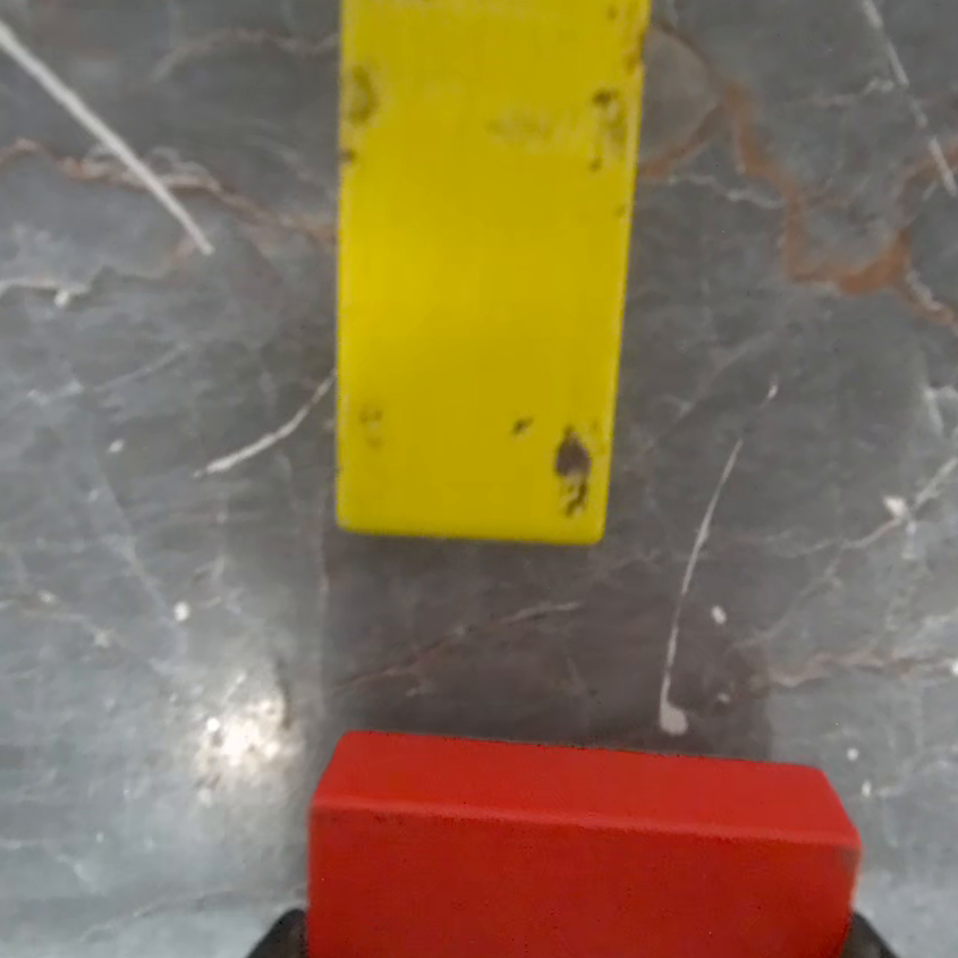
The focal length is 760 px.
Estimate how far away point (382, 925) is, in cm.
8.6
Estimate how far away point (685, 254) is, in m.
0.090
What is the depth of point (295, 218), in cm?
8.4
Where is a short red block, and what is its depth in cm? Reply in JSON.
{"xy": [544, 893], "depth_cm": 8.7}
